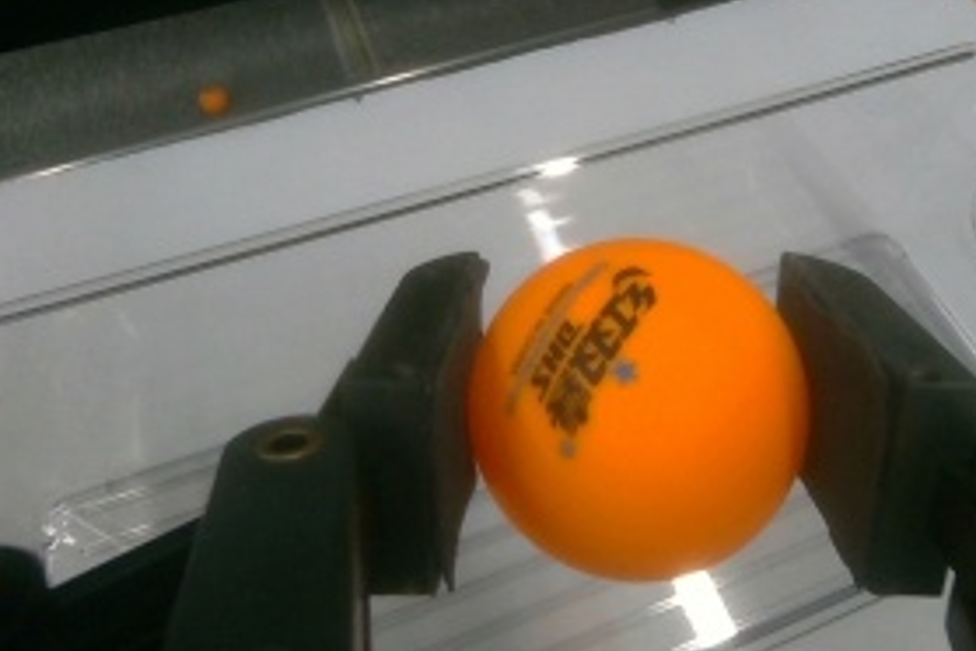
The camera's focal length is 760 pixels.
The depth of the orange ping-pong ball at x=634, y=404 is 7.4 centimetres.
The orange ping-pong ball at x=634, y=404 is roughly 3.6 centimetres across.
